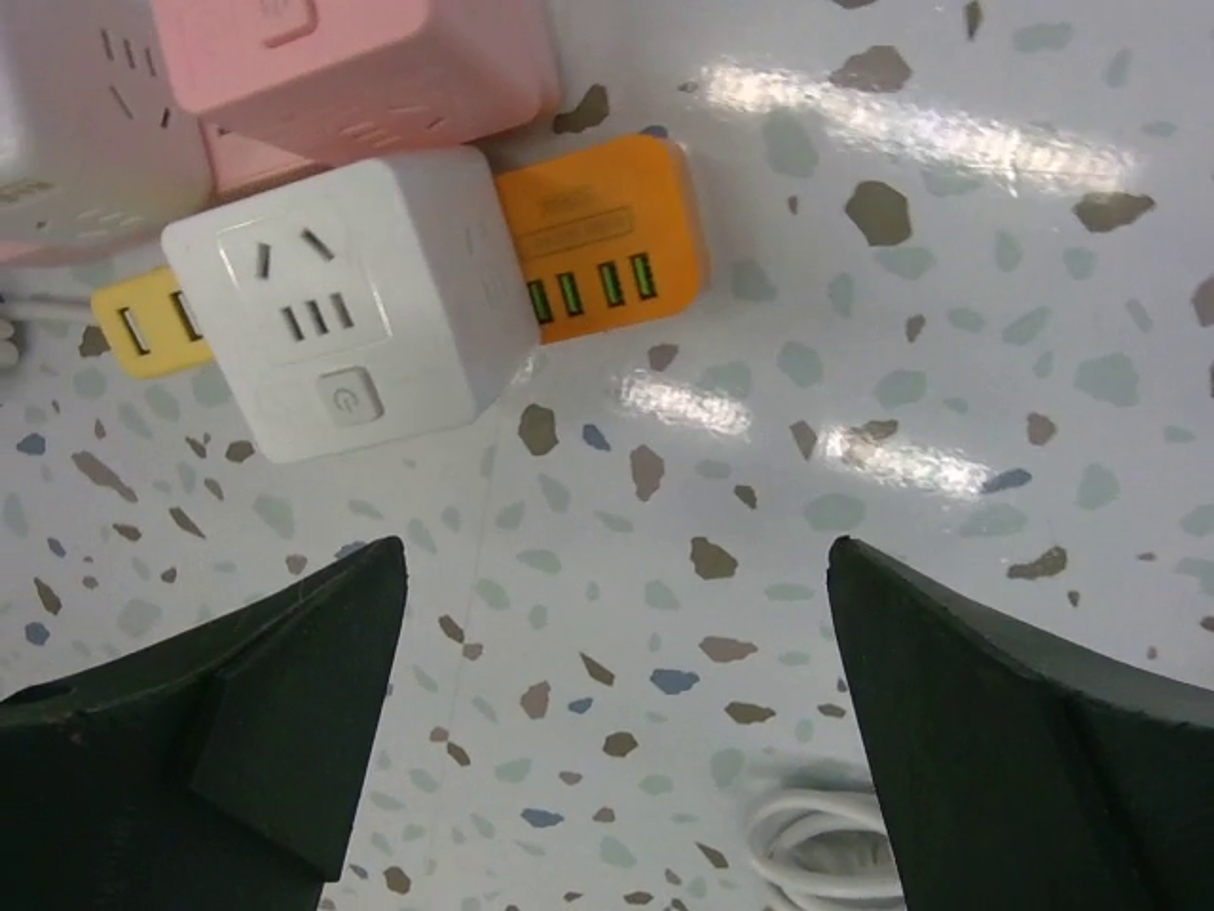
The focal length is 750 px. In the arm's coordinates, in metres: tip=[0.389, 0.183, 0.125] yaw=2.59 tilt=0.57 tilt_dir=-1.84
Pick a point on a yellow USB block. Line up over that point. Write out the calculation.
Yellow USB block: pixel (145, 321)
Going straight down, the gripper lands at: (677, 415)
Offset right in the picture ≈ -0.128 m
Offset up in the picture ≈ 0.040 m
Picture right, in the arm's axes = (cos(yaw), sin(yaw)) = (cos(2.59), sin(2.59)) = (-0.852, 0.524)
Picture up, in the arm's axes = (-sin(yaw), cos(yaw)) = (-0.524, -0.852)
Move = offset right · picture right + offset up · picture up = -0.128 · (-0.852, 0.524) + 0.040 · (-0.524, -0.852) = (0.088, -0.101) m
Target = tip + move = (0.389, 0.183) + (0.088, -0.101) = (0.477, 0.082) m
Length of the move = √(0.088² + (-0.101)²) = 0.134 m
Lined up already (within 0.02 m)? 0.134 ≥ 0.02, so no
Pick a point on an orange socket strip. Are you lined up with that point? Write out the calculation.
Orange socket strip: pixel (604, 223)
Going straight down, the gripper lands at: (677, 415)
Offset right in the picture ≈ -0.018 m
Offset up in the picture ≈ 0.062 m
Picture right, in the arm's axes = (cos(yaw), sin(yaw)) = (cos(2.59), sin(2.59)) = (-0.852, 0.524)
Picture up, in the arm's axes = (-sin(yaw), cos(yaw)) = (-0.524, -0.852)
Move = offset right · picture right + offset up · picture up = -0.018 · (-0.852, 0.524) + 0.062 · (-0.524, -0.852) = (-0.017, -0.062) m
Target = tip + move = (0.389, 0.183) + (-0.017, -0.062) = (0.372, 0.121) m
Length of the move = √((-0.017)² + (-0.062)²) = 0.064 m
Lined up (within 0.02 m)? 0.064 ≥ 0.02, so no
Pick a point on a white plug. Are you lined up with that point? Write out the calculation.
White plug: pixel (355, 293)
Going straight down, the gripper lands at: (677, 415)
Offset right in the picture ≈ -0.060 m
Offset up in the picture ≈ 0.049 m
Picture right, in the arm's axes = (cos(yaw), sin(yaw)) = (cos(2.59), sin(2.59)) = (-0.852, 0.524)
Picture up, in the arm's axes = (-sin(yaw), cos(yaw)) = (-0.524, -0.852)
Move = offset right · picture right + offset up · picture up = -0.060 · (-0.852, 0.524) + 0.049 · (-0.524, -0.852) = (0.025, -0.073) m
Target = tip + move = (0.389, 0.183) + (0.025, -0.073) = (0.414, 0.110) m
Length of the move = √(0.025² + (-0.073)²) = 0.077 m
Lined up (within 0.02 m)? 0.077 ≥ 0.02, so no
